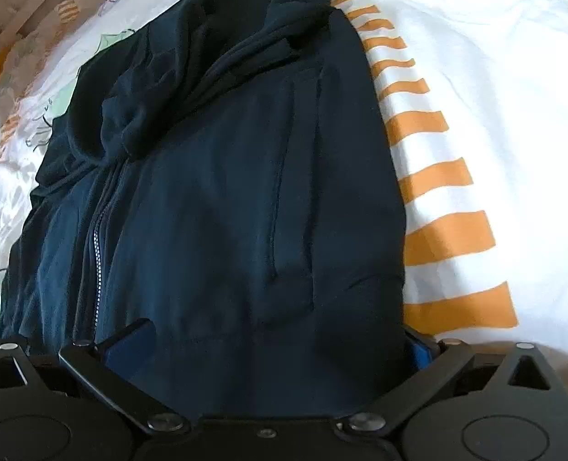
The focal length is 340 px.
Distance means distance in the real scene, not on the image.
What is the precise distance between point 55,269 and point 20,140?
0.484 meters

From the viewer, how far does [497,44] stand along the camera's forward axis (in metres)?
0.157

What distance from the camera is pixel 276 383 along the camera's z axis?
14.1 centimetres

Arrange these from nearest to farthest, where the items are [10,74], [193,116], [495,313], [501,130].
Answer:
[495,313] → [501,130] → [193,116] → [10,74]

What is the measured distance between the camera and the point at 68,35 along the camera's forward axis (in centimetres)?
78.5

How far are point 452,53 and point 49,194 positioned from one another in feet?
1.379

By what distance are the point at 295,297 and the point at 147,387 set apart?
104mm

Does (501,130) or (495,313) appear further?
(501,130)

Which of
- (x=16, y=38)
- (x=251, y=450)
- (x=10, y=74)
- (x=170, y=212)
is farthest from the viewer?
(x=16, y=38)

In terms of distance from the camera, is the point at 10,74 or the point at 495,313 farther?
the point at 10,74

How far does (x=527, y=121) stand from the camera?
0.134m

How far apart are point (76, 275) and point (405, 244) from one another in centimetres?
24.8

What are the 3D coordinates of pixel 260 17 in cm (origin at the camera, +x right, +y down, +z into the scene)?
(-1.9, -18.5, 25.1)

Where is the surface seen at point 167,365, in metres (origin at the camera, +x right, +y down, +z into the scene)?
(-0.064, 0.074, 0.169)

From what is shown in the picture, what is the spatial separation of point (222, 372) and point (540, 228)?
162 millimetres

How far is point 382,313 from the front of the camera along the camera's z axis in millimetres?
130

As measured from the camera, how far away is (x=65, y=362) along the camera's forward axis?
0.230ft

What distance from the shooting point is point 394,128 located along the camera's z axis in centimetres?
16.7

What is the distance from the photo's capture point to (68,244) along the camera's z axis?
0.865ft

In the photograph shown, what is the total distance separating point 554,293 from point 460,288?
0.140ft

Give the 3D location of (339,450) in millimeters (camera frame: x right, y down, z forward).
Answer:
(10, 37, 49)

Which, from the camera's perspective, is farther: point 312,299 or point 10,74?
point 10,74

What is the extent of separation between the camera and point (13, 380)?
0.063m
